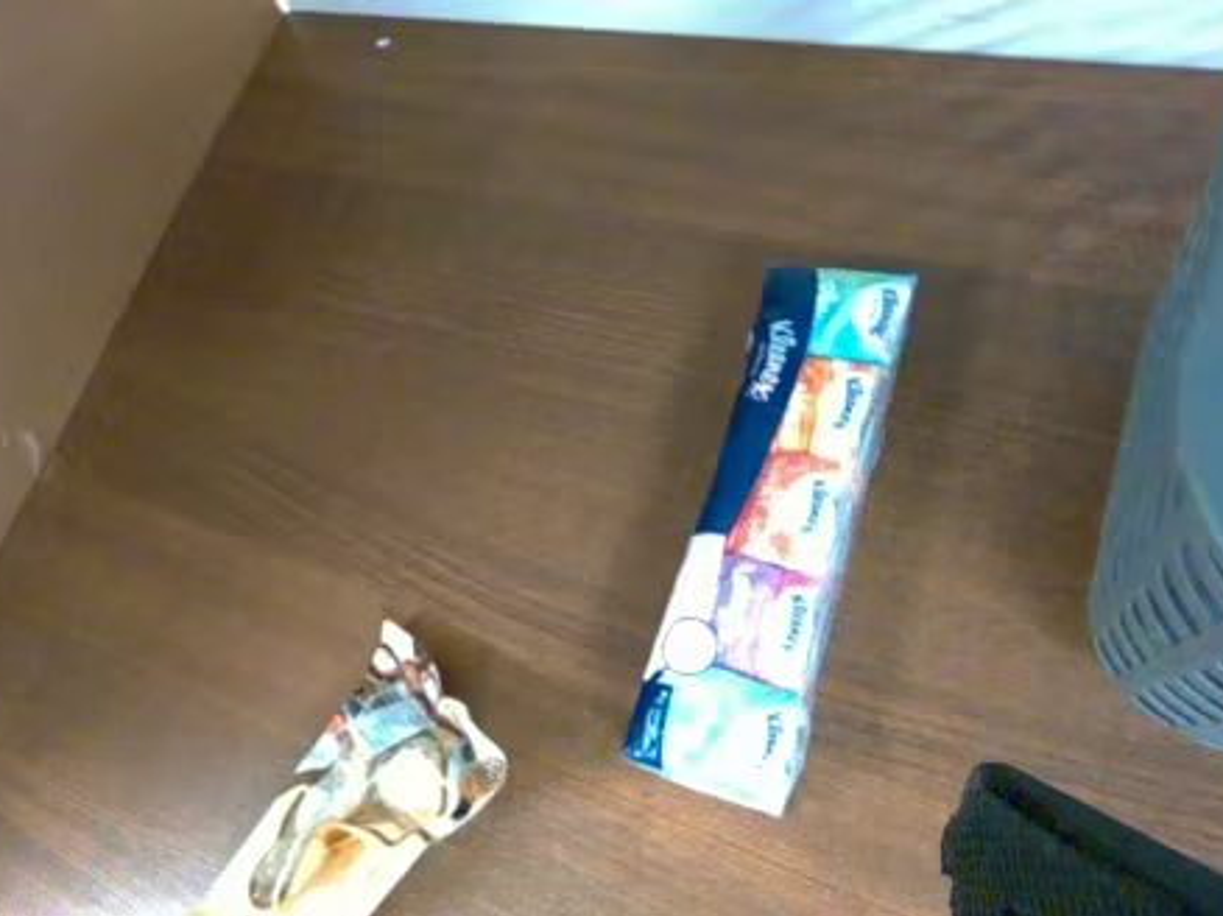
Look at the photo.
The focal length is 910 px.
I'd like the real length of the long colourful tissue pack seen at (721, 721), please.
[A] 10.4 inches
[B] 20.6 inches
Answer: A
need width of the long colourful tissue pack seen at (721, 721)
[A] 4.4 inches
[B] 1.6 inches
[C] 2.7 inches
Answer: C
